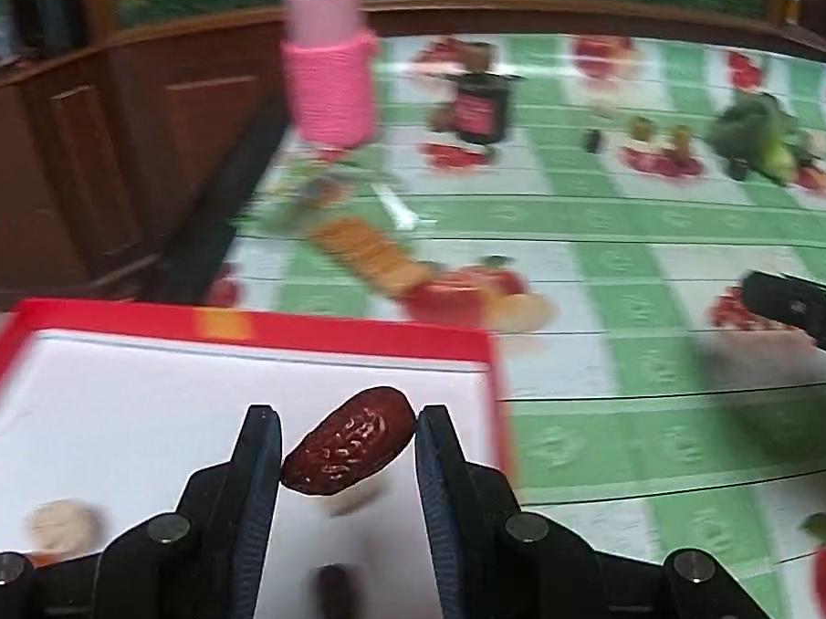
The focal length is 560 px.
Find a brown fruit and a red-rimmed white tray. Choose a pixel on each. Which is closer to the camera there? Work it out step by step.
Brown fruit: pixel (371, 430), depth ≈ 11.5 cm
Red-rimmed white tray: pixel (91, 401), depth ≈ 26.5 cm
Depths: 11.5 < 26.5
Answer: brown fruit
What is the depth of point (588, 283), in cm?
33.3
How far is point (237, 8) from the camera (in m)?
1.22
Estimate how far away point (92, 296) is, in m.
1.50
